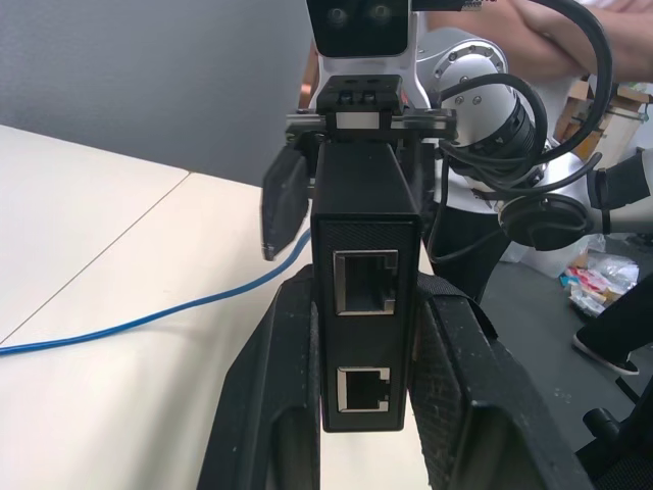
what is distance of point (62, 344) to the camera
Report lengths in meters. 0.292 meters.
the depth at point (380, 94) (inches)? 6.8 inches.
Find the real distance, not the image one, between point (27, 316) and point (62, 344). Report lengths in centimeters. 4.3 centimeters.
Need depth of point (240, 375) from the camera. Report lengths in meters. 0.065 meters.
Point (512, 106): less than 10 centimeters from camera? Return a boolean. False
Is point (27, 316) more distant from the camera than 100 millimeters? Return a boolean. True
